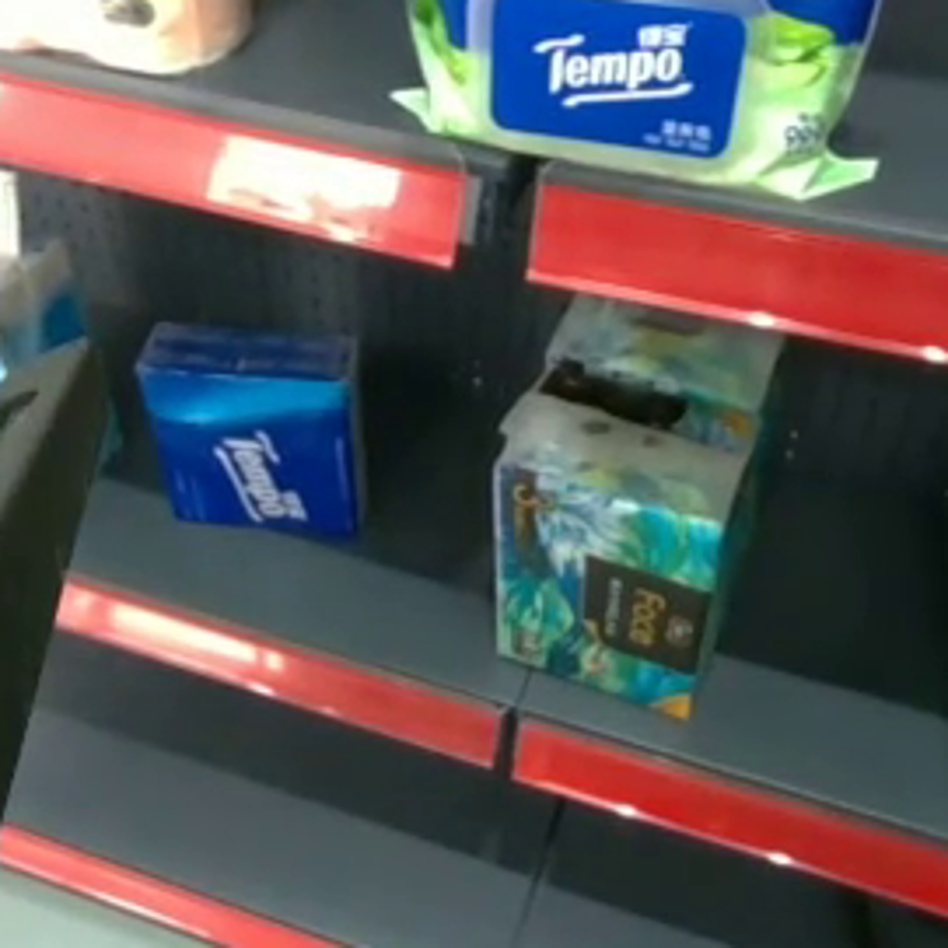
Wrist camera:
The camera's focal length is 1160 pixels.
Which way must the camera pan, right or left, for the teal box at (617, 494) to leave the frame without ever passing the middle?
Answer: Left.
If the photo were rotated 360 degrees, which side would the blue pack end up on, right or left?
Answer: Left.
